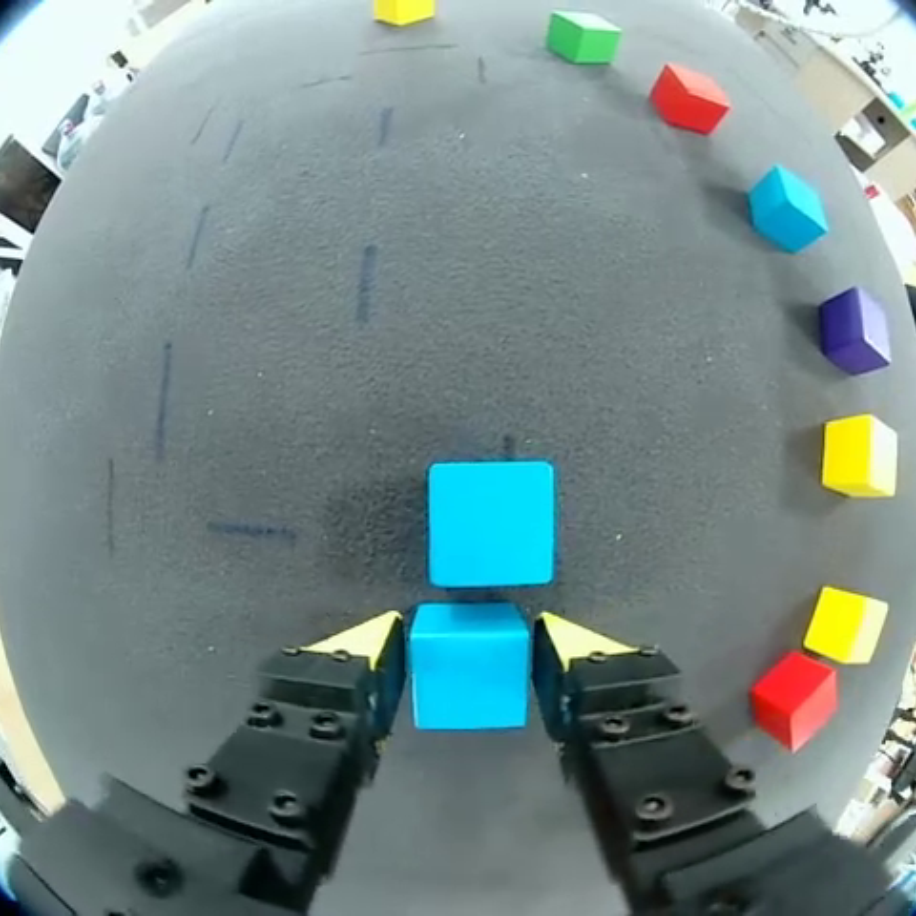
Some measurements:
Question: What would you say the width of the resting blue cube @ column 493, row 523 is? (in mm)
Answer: 32 mm

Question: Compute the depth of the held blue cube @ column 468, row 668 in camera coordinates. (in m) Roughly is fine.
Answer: 0.09 m

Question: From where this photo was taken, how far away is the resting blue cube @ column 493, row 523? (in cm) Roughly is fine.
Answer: 10 cm

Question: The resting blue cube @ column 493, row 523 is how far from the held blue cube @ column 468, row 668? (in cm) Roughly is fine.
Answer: 4 cm

